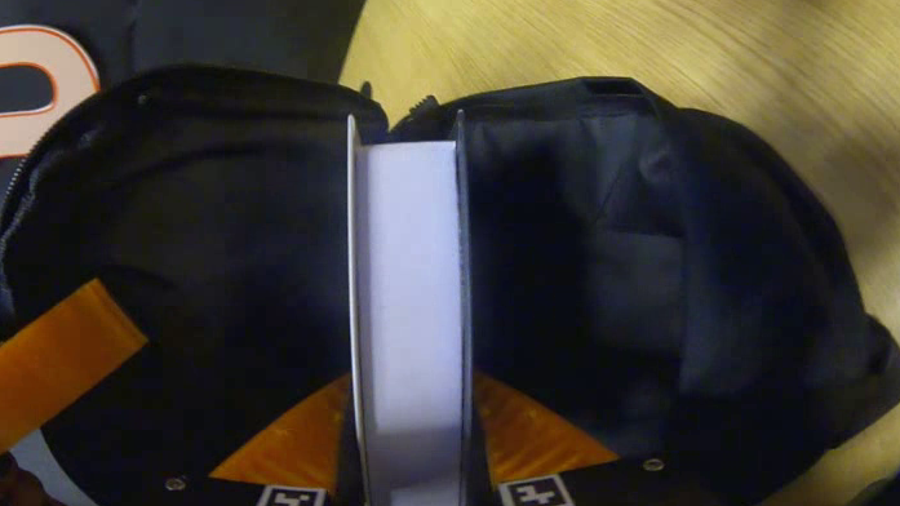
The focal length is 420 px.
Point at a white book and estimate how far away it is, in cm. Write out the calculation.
Location: (409, 307)
Endpoints: (351, 342), (470, 339)
Span in the image = √((470 - 351)² + (342 - 339)²) = 119 px
Real span ≈ 3.5 cm
Depth = focal length · real span / span in the image = 420 · 3.5 / 119 = 12.4 cm
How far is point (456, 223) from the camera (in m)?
0.121
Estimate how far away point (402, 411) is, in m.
0.110
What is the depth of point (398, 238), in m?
0.120
